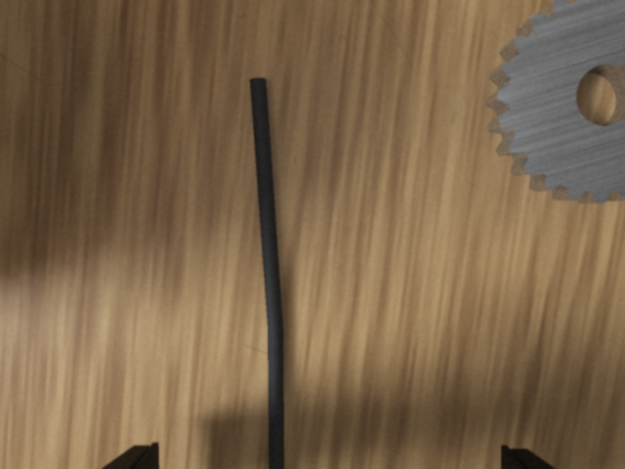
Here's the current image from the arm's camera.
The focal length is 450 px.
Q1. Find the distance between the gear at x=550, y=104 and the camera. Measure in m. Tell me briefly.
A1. 0.098 m from the camera.

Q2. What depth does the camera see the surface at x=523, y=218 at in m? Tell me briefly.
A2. The camera is 0.108 m from the surface at x=523, y=218.

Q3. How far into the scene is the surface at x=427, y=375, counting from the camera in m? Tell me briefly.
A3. Approximately 0.111 m.

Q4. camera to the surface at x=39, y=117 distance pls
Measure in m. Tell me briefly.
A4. Roughly 0.108 m.

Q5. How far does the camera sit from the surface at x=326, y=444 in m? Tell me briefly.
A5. Somewhere near 0.113 m.

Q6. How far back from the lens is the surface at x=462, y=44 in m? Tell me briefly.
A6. That's 0.105 m.

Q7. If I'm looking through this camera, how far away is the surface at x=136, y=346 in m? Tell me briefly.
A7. Approximately 0.112 m.

